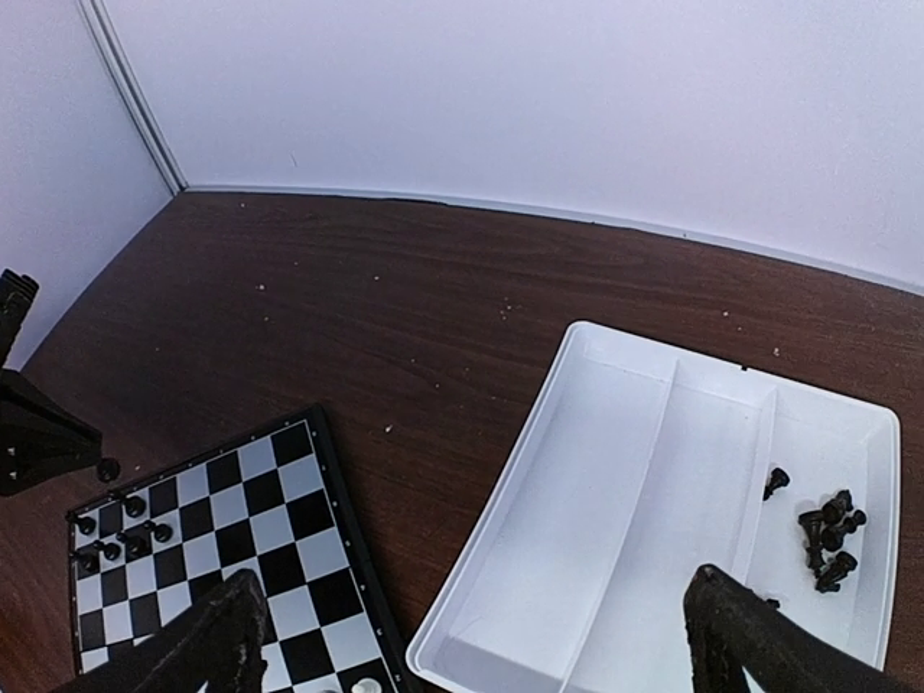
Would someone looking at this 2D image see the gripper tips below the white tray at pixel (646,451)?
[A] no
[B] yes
B
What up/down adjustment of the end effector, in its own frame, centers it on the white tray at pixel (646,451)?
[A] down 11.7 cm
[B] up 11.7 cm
A
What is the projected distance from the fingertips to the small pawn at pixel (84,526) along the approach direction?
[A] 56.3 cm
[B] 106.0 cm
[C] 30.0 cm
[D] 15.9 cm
D
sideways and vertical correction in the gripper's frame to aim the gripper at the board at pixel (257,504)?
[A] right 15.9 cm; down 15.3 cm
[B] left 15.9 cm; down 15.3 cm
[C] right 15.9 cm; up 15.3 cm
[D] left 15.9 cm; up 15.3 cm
B
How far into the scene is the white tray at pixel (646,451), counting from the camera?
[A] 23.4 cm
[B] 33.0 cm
B
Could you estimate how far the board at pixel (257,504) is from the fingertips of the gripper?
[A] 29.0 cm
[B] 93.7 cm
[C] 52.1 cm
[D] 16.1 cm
A
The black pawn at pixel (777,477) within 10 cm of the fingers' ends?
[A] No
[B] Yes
A
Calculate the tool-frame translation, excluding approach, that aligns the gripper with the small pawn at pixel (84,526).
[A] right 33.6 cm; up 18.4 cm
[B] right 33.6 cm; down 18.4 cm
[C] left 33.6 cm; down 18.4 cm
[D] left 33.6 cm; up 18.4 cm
C
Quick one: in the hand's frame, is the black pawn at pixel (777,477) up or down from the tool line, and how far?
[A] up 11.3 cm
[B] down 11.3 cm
B
